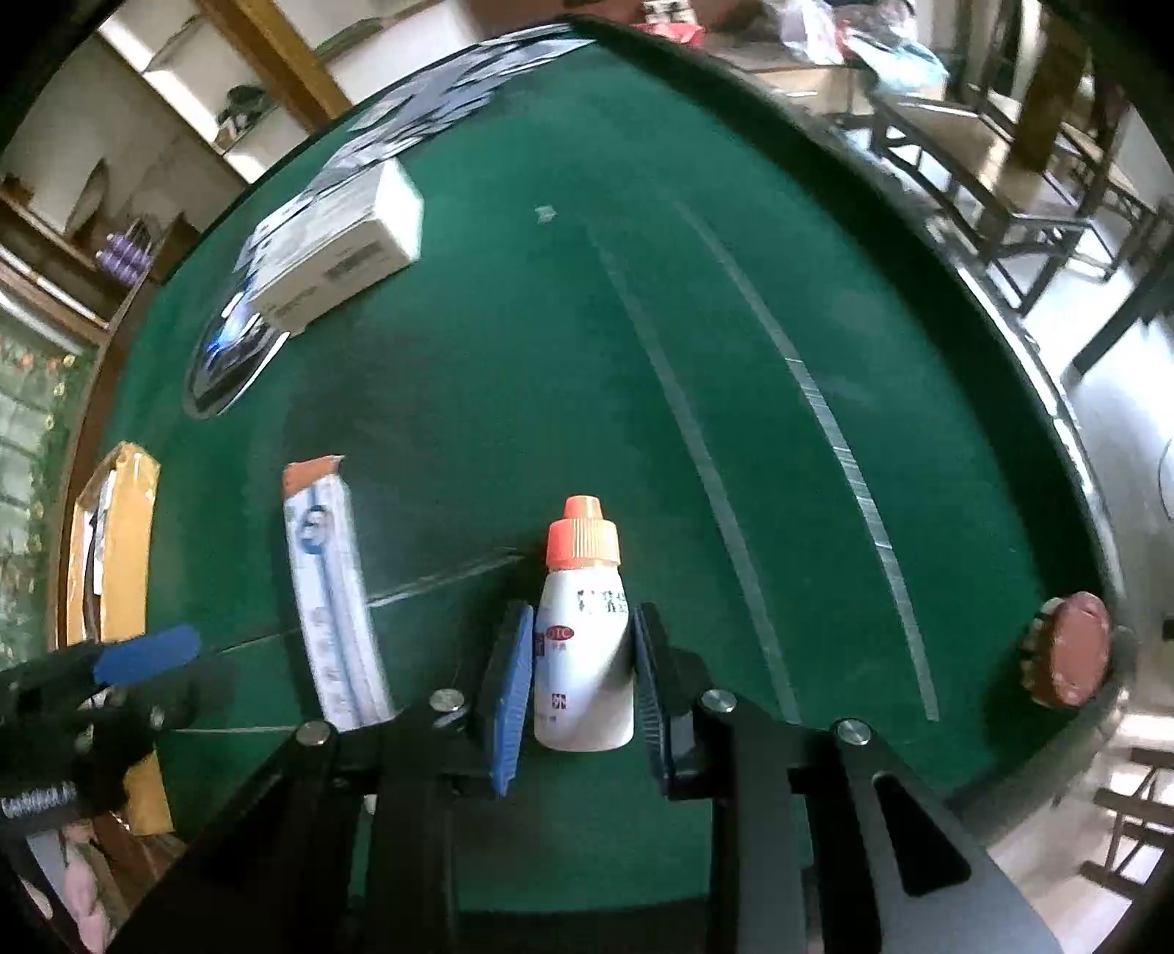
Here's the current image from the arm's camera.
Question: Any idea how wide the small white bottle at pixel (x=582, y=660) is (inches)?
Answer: 0.9in.

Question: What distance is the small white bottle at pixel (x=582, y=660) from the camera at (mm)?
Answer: 106mm.

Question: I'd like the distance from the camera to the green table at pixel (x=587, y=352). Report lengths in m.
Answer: 0.167m.

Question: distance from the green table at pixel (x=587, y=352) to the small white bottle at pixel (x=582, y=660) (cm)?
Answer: 11.3cm.

